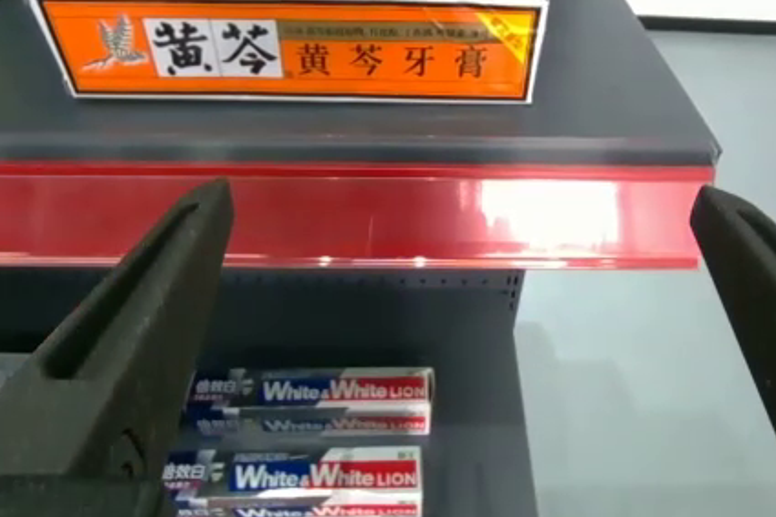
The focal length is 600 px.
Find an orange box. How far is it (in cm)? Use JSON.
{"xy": [165, 28], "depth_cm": 23.1}
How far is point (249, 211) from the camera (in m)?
0.232
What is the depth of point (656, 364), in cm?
125.7
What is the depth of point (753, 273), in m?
0.101
